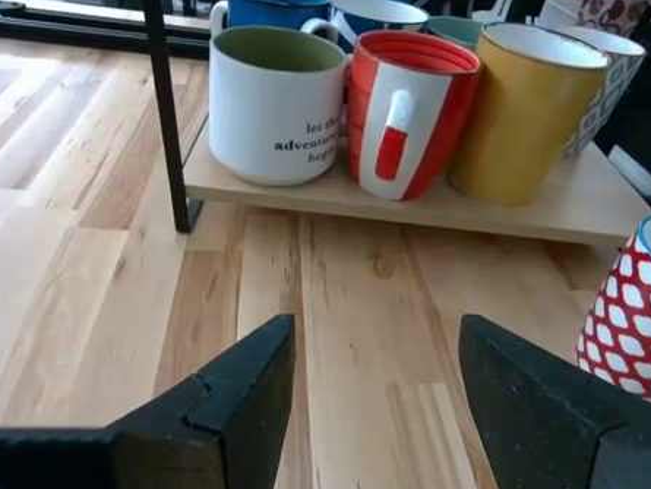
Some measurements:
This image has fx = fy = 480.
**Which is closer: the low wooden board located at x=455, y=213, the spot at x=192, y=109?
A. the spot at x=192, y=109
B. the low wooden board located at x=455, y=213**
B

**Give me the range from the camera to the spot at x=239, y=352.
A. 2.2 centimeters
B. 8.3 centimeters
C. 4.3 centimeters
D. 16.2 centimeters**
B

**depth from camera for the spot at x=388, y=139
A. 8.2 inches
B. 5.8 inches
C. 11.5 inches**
C

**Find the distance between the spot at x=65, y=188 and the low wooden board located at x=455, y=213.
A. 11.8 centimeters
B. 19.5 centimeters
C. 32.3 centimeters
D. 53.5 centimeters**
C

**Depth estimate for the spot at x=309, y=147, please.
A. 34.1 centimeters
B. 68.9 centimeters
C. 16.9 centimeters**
A

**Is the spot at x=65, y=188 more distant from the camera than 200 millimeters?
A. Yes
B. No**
A

